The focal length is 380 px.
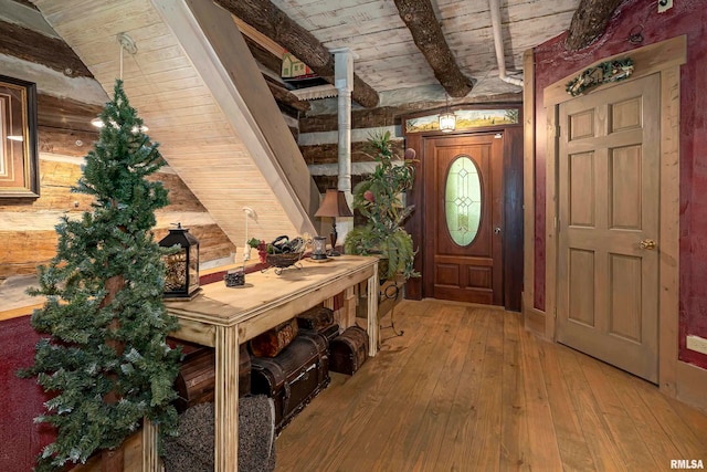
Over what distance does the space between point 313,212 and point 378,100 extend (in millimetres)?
2035

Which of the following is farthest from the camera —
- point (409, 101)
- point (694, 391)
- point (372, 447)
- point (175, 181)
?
point (409, 101)

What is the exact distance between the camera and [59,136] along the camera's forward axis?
2.17 m

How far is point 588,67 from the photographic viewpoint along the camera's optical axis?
9.46 feet

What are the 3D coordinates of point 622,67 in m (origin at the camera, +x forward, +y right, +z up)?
(2.65, 1.89, 1.18)

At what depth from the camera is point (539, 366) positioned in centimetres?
287

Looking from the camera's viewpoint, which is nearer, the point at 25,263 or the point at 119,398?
the point at 119,398

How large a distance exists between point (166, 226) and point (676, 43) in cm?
369

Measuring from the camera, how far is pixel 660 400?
2.36 metres

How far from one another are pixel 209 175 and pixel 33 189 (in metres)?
1.10

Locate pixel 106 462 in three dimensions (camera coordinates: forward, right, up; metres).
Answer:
(1.45, -0.94, -0.87)

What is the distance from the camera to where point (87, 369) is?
1.32 metres

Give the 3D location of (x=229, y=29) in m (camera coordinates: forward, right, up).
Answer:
(2.41, -0.79, 1.32)

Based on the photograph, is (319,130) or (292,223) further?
(319,130)

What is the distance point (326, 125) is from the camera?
4930 mm

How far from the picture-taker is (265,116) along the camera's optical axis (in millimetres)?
2730

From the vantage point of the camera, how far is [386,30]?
3.17 metres

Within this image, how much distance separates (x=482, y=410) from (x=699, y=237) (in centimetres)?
170

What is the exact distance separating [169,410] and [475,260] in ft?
12.5

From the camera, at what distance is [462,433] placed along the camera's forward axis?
2.02 m

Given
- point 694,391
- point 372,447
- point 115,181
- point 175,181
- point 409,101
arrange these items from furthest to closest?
point 409,101
point 175,181
point 694,391
point 372,447
point 115,181

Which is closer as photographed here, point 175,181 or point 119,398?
point 119,398

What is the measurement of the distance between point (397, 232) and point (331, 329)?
4.27 feet
